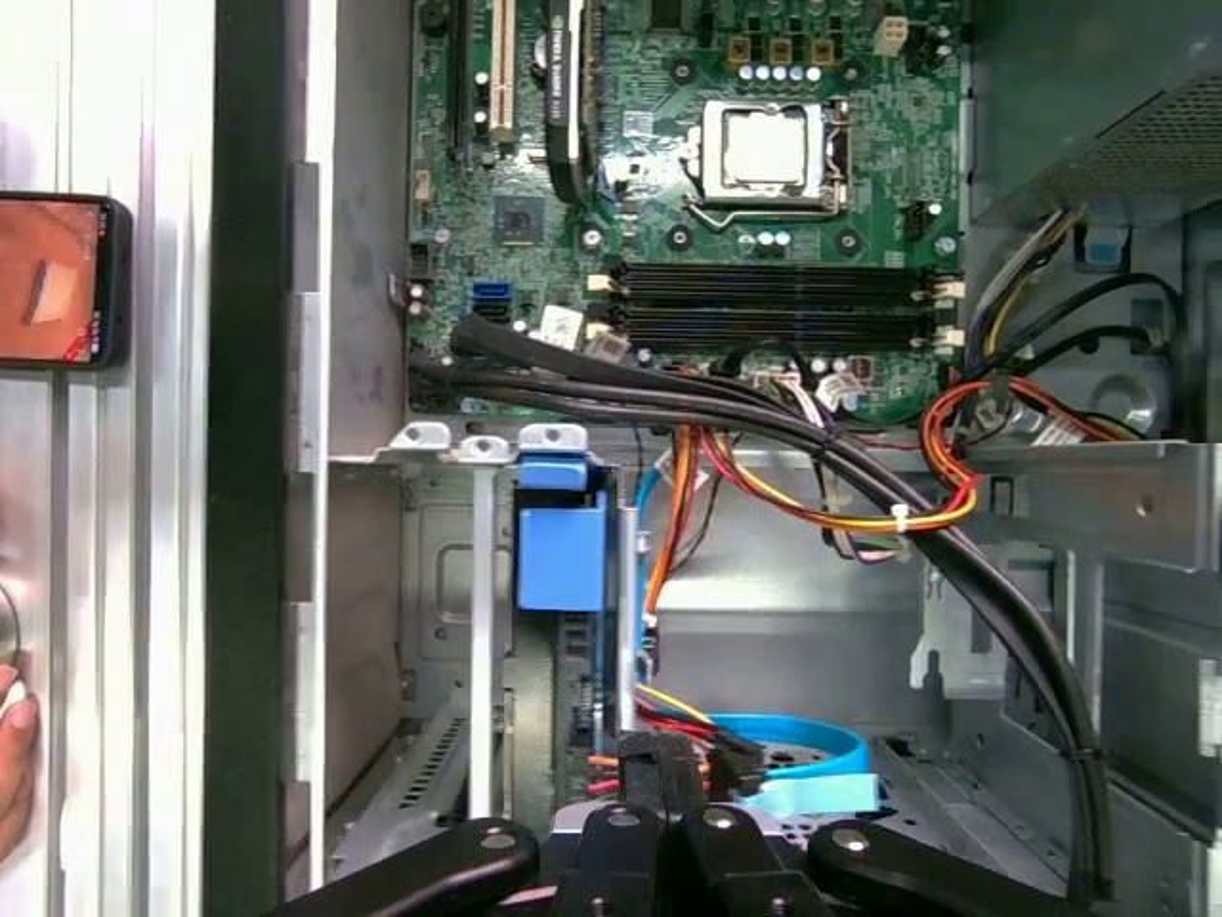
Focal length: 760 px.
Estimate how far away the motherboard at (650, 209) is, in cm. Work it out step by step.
Physical span ≈ 24.4 cm
Opposite edges: (410, 207), (960, 212)
Span in pixels = √((960 − 410)² + (212 − 207)²) = 550 px
Distance from the camera = focal length × physical span / span in pixels = 760 × 24.4 / 550 = 33.7 cm
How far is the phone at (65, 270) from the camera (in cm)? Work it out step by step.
Physical span ≈ 7.8 cm
Opposite edges: (65, 195), (65, 367)
Span in pixels = 367 − 195 = 172 px
Distance from the camera = focal length × physical span / span in pixels = 760 × 7.8 / 172 = 34.5 cm
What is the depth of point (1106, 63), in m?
0.247
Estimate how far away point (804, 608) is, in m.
0.350
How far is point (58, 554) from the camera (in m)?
0.353
